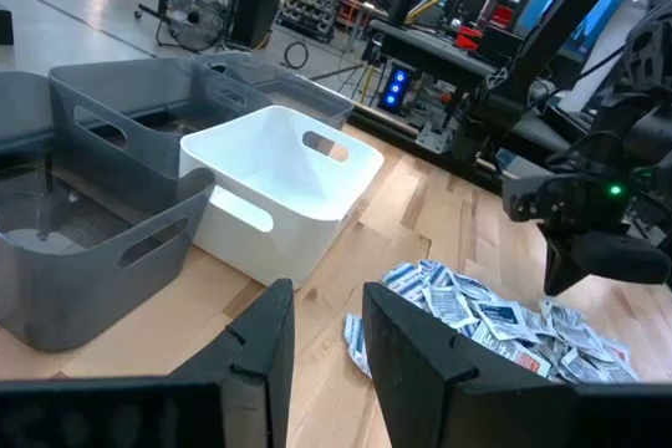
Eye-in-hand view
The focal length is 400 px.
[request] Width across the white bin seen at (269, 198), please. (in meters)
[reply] Around 0.141m across.
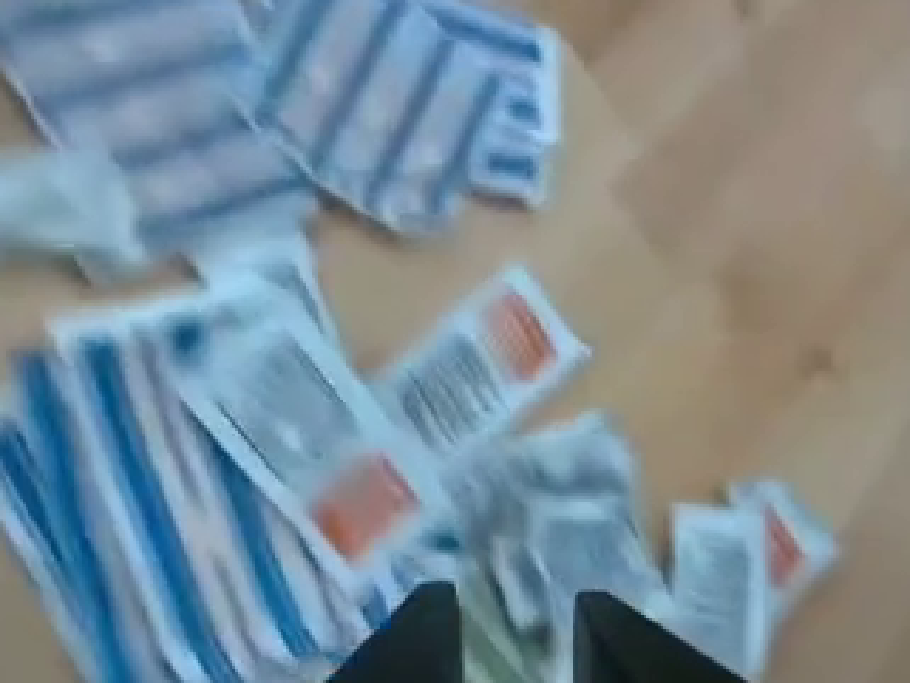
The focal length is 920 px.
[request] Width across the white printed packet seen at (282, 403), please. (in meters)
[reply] Around 0.033m across.
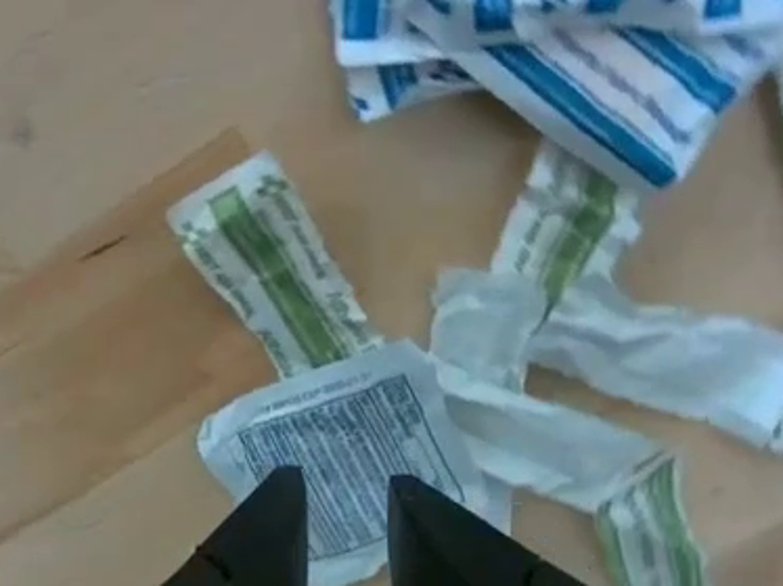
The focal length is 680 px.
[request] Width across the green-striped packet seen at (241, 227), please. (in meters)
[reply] Around 0.021m across.
